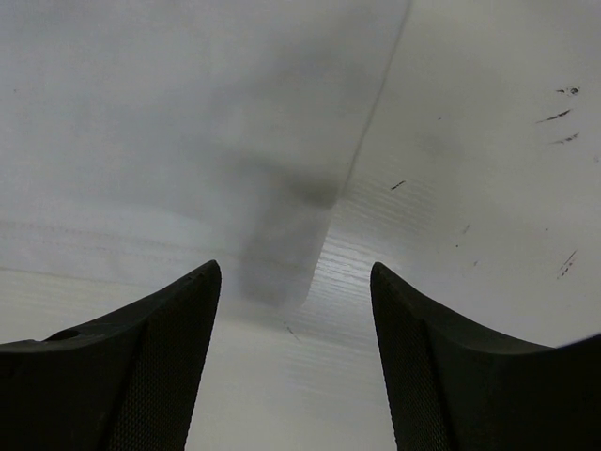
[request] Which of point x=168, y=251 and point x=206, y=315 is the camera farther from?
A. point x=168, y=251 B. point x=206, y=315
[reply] A.
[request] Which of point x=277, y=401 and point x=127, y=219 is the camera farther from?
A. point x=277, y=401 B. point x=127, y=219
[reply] A.
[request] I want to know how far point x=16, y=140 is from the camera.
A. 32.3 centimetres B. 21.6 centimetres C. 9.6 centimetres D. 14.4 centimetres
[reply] D.
